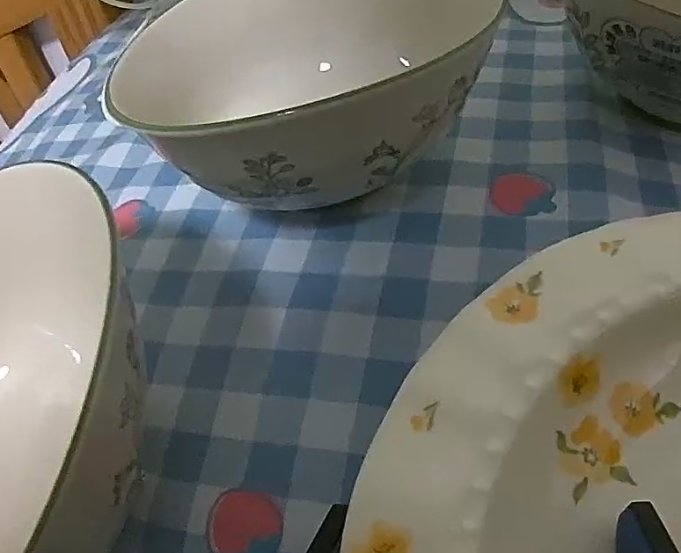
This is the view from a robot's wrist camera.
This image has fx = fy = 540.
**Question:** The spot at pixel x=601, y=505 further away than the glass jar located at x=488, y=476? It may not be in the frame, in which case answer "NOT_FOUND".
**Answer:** NOT_FOUND

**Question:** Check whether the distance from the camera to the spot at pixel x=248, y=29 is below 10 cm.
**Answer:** no

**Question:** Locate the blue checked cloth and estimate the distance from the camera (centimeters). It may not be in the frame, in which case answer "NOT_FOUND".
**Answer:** x=325, y=323, 17 cm

